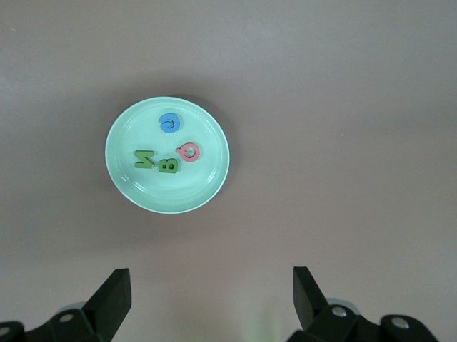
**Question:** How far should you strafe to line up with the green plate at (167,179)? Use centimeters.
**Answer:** 9.5 cm left

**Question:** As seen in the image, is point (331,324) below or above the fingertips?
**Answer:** below

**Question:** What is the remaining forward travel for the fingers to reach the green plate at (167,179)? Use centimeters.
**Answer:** ~31.9 cm

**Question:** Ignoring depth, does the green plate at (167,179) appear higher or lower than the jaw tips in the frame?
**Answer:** higher

